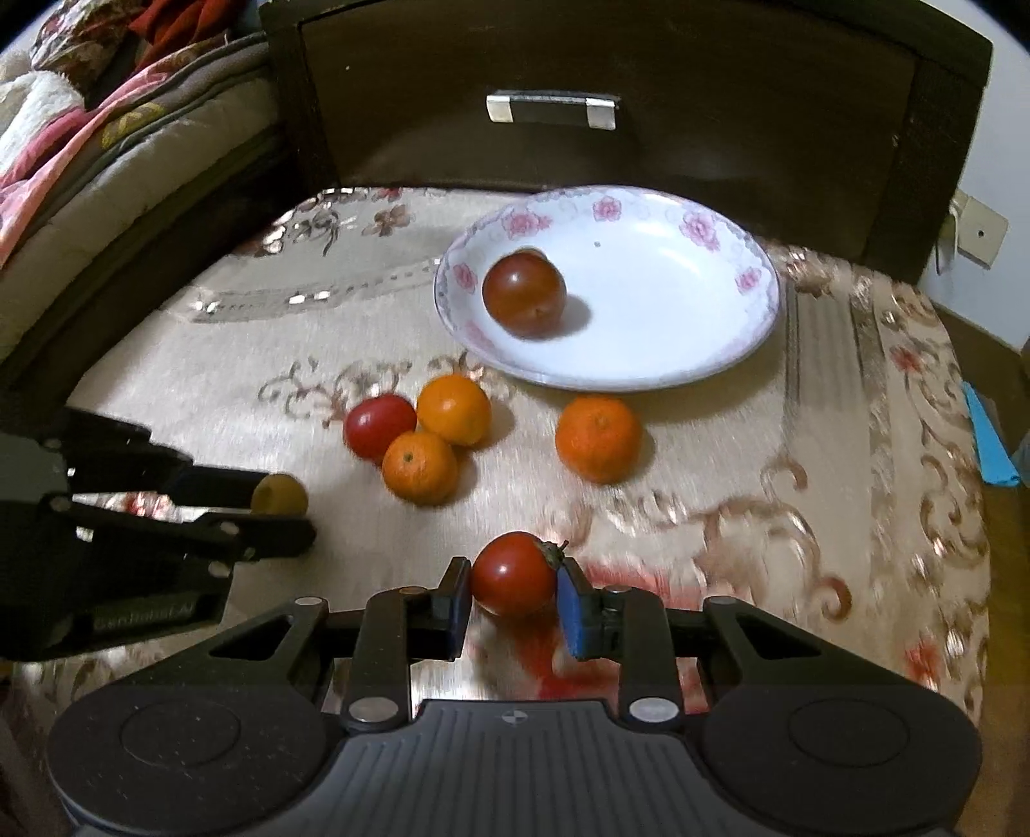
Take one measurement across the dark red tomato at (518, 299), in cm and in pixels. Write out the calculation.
True size ≈ 4.0 cm
Edges: (489, 314), (563, 279)
Size in pixels = √((563 - 489)² + (314 - 279)²) = 82 px
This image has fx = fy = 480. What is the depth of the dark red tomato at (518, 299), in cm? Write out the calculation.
Distance = focal length × true size / size in pixels = 480 × 4.0 / 82 = 23.4 cm
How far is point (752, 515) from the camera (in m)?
0.178
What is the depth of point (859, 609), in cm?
14.6
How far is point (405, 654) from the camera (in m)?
0.071
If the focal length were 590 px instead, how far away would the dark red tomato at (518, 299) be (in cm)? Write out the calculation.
Distance = focal length × true size / size in pixels = 590 × 4.0 / 82 = 28.8 cm
